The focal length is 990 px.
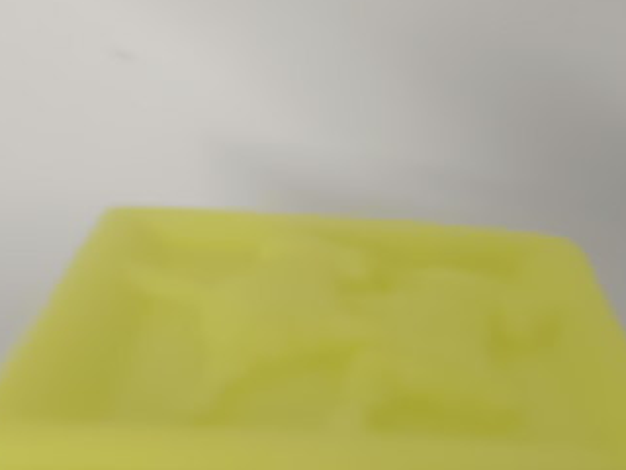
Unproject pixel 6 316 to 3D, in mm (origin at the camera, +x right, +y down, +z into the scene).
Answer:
(-51, 14, 167)

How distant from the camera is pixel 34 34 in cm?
15.3

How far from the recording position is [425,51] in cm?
15.3

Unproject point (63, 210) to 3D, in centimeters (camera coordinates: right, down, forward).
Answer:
(-4.0, -0.4, 16.2)

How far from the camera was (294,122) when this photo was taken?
0.515 feet

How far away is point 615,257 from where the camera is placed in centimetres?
16.3

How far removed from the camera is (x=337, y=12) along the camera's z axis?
152 millimetres

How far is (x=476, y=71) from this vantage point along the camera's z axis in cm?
15.4

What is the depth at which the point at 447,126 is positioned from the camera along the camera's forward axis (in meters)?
0.157

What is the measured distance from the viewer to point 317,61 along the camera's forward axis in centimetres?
15.4

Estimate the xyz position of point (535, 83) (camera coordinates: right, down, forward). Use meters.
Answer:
(0.035, -0.024, 0.155)

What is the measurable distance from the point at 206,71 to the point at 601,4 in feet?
0.203

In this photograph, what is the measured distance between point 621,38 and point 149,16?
73 mm

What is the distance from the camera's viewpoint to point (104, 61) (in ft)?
0.507
